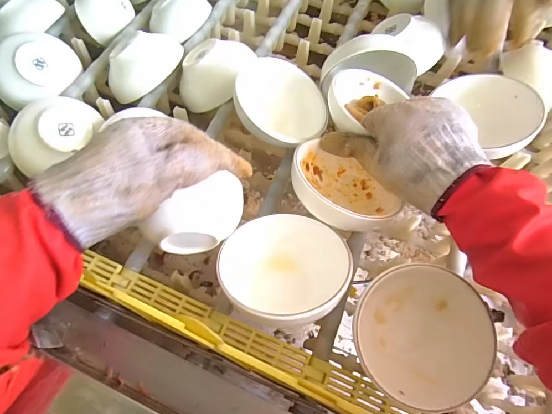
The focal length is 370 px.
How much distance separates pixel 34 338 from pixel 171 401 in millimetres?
118

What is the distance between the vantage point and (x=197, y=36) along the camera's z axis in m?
0.53

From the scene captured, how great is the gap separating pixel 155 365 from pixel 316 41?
494 mm

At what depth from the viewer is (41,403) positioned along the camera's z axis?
0.928ft

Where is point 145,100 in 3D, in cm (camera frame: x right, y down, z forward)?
(-17.2, -14.0, 47.4)

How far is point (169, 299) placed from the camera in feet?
1.18

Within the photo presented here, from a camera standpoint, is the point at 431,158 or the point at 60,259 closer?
the point at 60,259

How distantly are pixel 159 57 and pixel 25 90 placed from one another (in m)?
0.17

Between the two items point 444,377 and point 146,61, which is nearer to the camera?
point 444,377

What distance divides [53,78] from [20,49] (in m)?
0.05

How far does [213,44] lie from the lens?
47.0cm

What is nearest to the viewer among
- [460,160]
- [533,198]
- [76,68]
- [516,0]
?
[533,198]

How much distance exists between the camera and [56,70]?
474 mm

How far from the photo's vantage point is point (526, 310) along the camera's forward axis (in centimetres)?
27.4

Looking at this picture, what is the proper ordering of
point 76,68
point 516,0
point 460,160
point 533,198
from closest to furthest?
point 533,198, point 460,160, point 516,0, point 76,68

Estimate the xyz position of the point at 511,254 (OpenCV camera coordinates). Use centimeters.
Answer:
(16.7, 3.3, 27.8)

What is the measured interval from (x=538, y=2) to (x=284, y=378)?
0.49 m

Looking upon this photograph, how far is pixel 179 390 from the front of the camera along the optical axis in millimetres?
312

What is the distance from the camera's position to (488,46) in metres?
0.47

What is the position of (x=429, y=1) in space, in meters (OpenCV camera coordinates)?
(0.221, -0.299, 0.544)

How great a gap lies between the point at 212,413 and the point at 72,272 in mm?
160

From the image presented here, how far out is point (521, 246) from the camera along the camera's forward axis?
272mm
